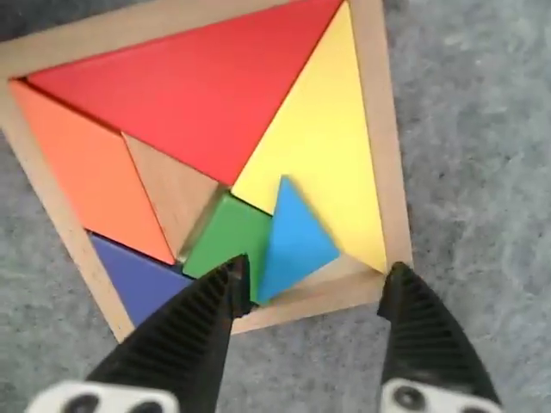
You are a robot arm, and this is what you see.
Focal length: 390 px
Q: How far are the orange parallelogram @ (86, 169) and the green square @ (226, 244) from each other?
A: ~5.5 centimeters
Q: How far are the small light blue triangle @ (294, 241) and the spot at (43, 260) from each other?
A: ~9.9 centimeters
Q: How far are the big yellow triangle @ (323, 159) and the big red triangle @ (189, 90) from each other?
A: ~5.0 centimeters
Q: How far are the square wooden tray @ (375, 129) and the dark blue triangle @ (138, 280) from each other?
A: ~10.4 centimeters
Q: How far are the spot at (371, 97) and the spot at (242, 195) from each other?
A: ~5.5 centimeters
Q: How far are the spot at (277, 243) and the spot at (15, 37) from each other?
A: ~10.9 centimeters
